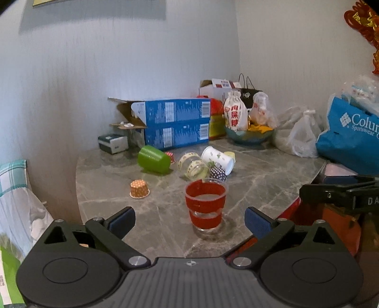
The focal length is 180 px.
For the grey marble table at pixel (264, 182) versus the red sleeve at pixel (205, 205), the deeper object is the grey marble table.
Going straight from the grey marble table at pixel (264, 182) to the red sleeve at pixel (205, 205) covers ten inches.
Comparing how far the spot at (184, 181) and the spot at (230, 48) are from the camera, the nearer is the spot at (184, 181).
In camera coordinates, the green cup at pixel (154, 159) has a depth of nineteen inches.
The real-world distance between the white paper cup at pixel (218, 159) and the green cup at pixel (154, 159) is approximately seven inches.
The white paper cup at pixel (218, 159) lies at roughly eighteen inches from the camera.
